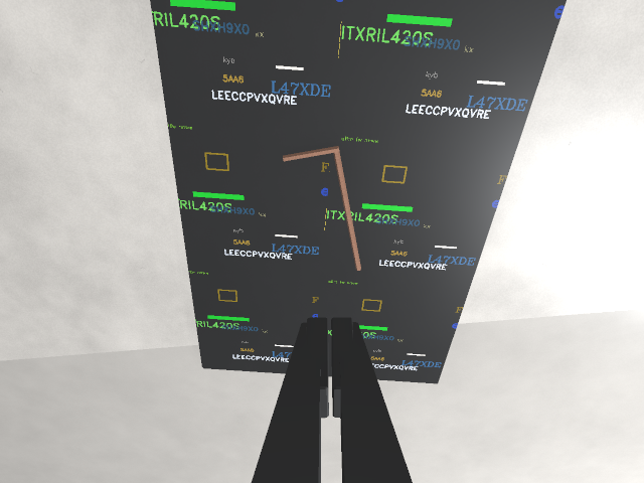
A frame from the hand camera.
> I want to know how far the hex key @ [342, 189] is from the camera. I need it in m. Leave out the unit.
0.217
> Range to the book @ [403, 157]? I need it in m. Leave out the unit.
0.209
> What's the z-distance of the surface at [606, 70] from the camera? I need it in m. Leave out the unit.
0.196
> Tell me the distance from the viewpoint to the surface at [261, 284]. I need it in m. Leave out the unit.
0.257
> Kindly provide the distance between the book @ [403, 157] and the hex key @ [342, 189]. I need it in m. Leave out the unit.
0.033
> How far off is the surface at [252, 346] from the surface at [84, 386]? I need it in m. Leave out the unit.
0.154
> Which is nearer in depth, the surface at [252, 346] or the surface at [84, 386]?
surface at [252, 346]
